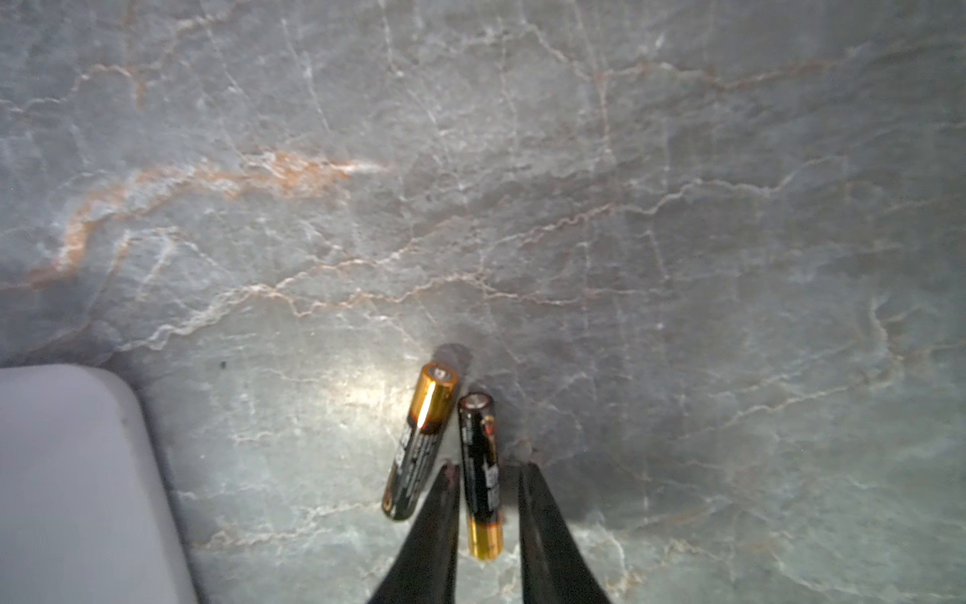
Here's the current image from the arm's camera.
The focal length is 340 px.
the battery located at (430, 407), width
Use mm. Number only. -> 11
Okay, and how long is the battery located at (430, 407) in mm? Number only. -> 44
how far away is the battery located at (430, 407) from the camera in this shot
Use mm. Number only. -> 90
